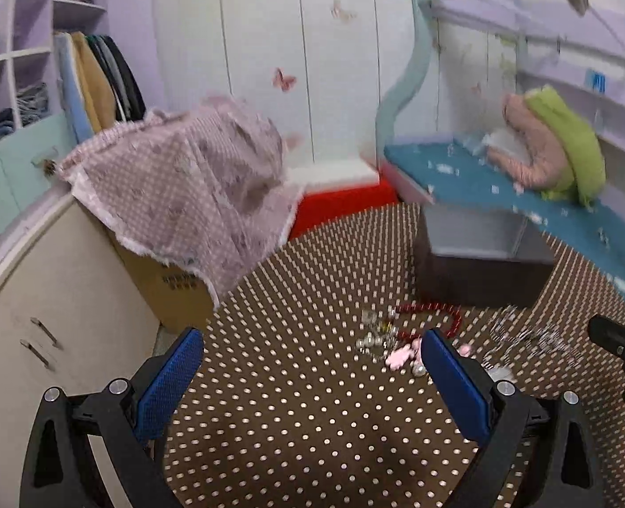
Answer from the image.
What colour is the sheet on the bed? Teal blue
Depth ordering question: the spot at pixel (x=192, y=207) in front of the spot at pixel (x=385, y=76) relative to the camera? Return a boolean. True
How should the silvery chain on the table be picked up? Pinch it gently and lift it slowly so it doesn't tangle or snag.
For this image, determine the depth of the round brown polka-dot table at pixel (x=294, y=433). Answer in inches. Roughly 6.7 in from the viewpoint.
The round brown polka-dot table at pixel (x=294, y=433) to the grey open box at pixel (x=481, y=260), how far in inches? About 8.1 in apart.
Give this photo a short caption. Jewellery on a table in a bedroom
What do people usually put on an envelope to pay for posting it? A postage stamp
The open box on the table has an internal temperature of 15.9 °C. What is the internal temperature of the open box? 15.9 °C
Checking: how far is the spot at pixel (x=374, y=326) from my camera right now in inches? About 9.5 in.
